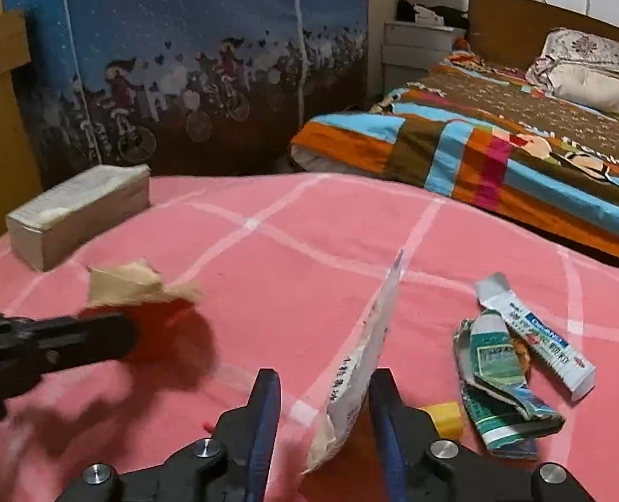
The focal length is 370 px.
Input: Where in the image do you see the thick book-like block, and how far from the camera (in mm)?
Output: (x=85, y=215), 253 millimeters
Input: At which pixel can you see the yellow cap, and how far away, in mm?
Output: (x=446, y=415), 108 millimeters
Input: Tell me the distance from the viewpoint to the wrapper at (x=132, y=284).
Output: 140 millimeters
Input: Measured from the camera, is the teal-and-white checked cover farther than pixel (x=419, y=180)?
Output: not in frame
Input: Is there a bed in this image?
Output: yep
